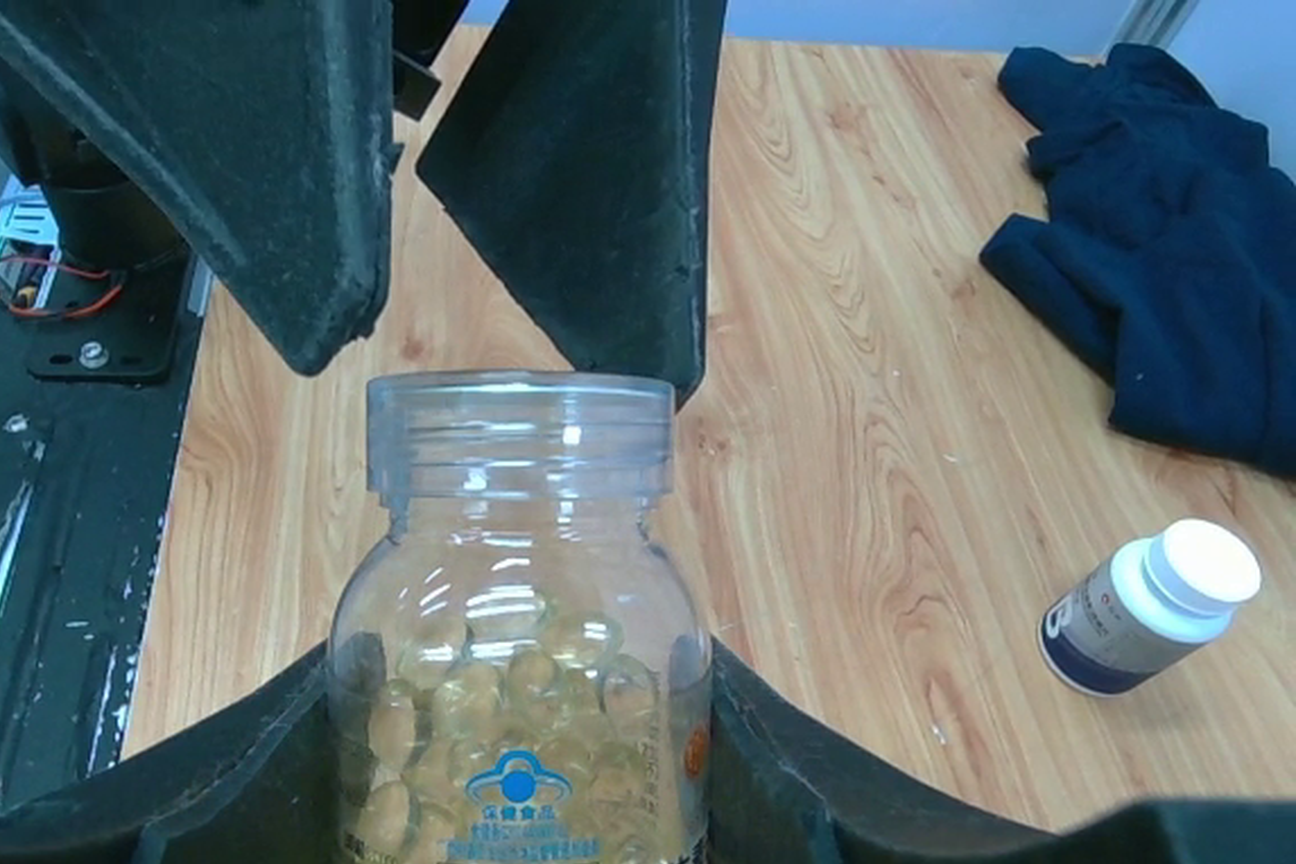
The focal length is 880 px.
the vial located at column 1168, row 593 width across: 2.0 inches
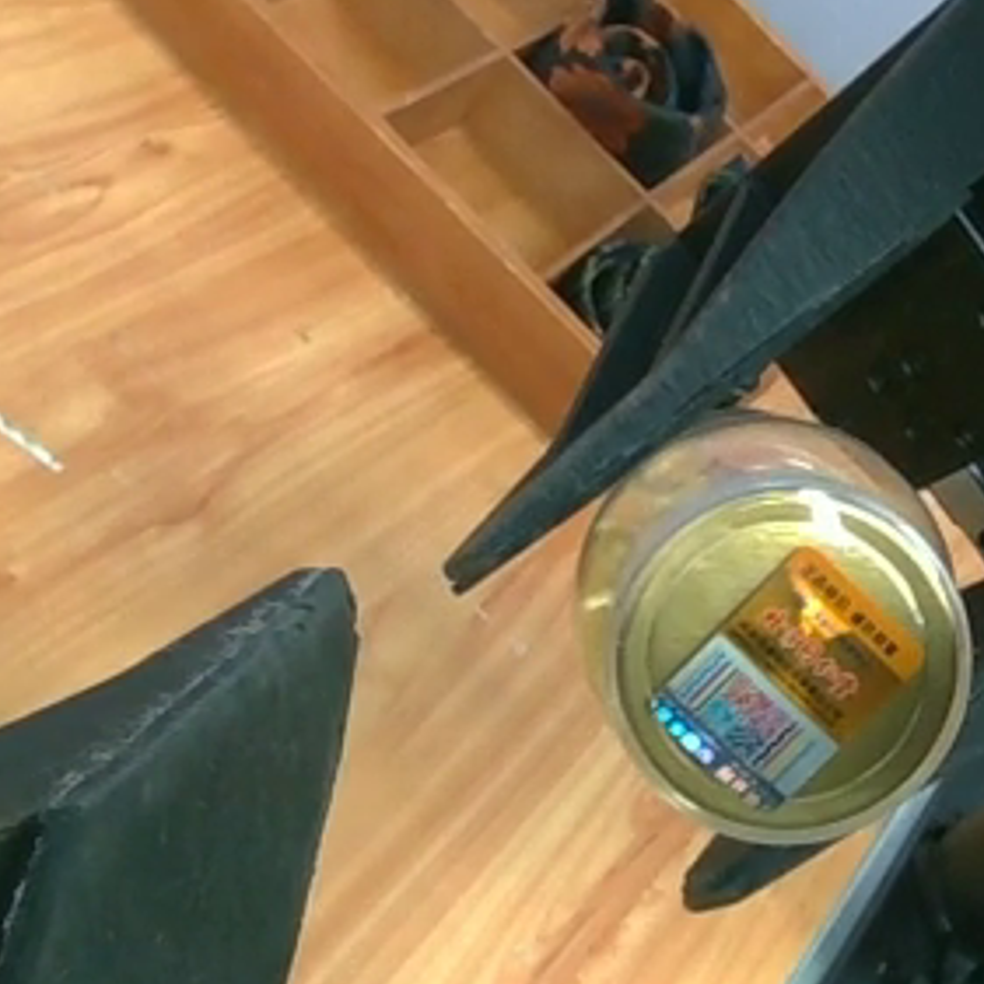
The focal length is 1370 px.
the sticker located at column 803, row 667 width across: 1.0 inches
